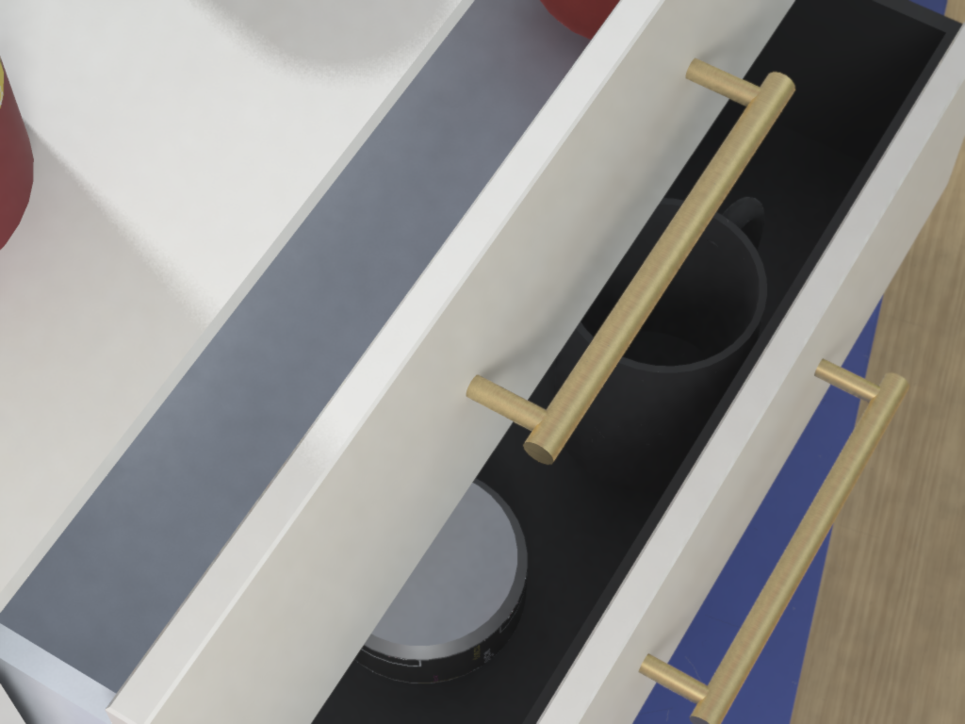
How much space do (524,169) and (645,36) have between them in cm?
6.7

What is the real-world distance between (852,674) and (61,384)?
133.7 centimetres

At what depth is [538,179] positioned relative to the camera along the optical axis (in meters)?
0.572

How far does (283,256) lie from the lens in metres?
0.715

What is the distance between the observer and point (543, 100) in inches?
29.51

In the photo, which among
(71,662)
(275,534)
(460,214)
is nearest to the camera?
(275,534)

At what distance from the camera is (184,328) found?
1.751ft

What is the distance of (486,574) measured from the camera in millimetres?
771

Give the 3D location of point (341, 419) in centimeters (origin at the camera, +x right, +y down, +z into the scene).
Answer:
(-3.9, 1.6, 53.0)

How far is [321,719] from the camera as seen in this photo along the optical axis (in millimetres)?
778

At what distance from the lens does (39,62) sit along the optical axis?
580mm

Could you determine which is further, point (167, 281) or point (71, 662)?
point (71, 662)

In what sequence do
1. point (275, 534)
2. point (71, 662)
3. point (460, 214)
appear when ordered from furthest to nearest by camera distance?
point (460, 214) > point (71, 662) > point (275, 534)

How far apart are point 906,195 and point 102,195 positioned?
35.7cm

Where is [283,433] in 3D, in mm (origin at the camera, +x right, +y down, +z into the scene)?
(-70, 25, 678)

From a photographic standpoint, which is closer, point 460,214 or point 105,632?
point 105,632

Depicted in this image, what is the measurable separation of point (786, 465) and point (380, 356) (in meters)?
0.506

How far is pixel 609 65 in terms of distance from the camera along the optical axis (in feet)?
1.937

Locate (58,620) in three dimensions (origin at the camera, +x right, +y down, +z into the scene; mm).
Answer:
(-141, 86, 644)

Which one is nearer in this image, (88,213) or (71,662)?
(88,213)

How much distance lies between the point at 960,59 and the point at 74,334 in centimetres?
40.4

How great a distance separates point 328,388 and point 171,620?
0.642ft

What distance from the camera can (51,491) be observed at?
1.671ft
